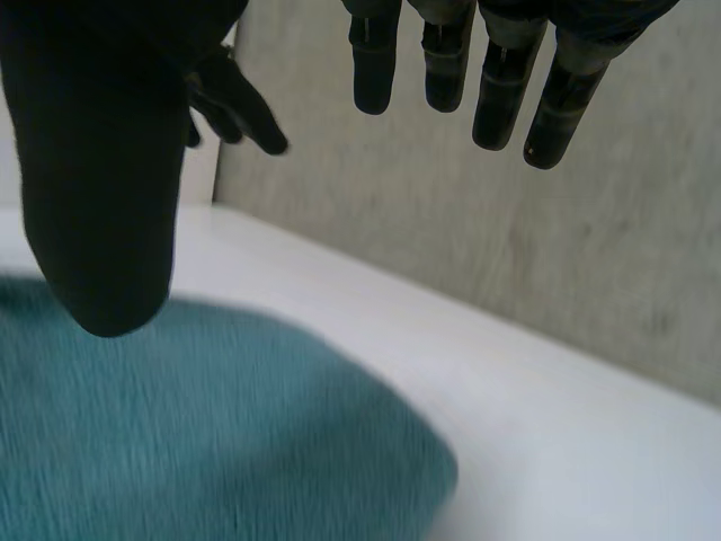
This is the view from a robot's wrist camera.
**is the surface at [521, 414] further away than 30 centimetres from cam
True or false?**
true

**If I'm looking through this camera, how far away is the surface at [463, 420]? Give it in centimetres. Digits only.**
37.7

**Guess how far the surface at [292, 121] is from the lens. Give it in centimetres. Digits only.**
77.3

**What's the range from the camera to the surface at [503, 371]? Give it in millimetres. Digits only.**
473

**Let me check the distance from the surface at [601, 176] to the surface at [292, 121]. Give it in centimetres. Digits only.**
49.4

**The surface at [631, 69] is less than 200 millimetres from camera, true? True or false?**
false

